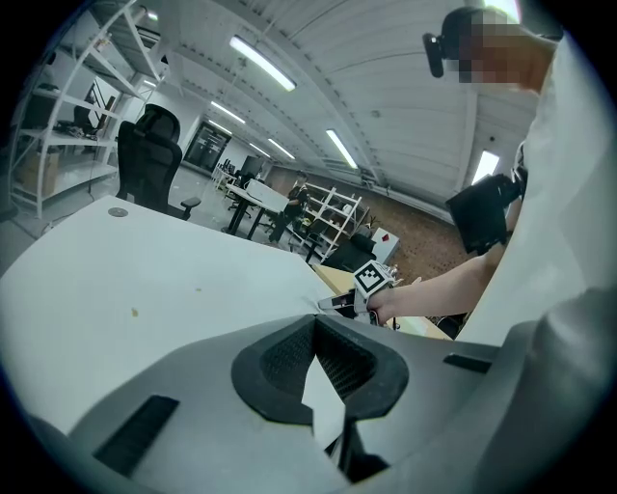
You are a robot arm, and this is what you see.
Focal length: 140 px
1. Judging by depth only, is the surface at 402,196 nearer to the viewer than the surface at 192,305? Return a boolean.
false
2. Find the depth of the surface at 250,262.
roughly 0.42 m
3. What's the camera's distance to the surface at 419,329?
roughly 0.44 m
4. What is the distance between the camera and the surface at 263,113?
roughly 3.30 m
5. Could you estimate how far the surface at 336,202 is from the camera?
roughly 4.46 m
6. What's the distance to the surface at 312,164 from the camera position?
roughly 5.07 m
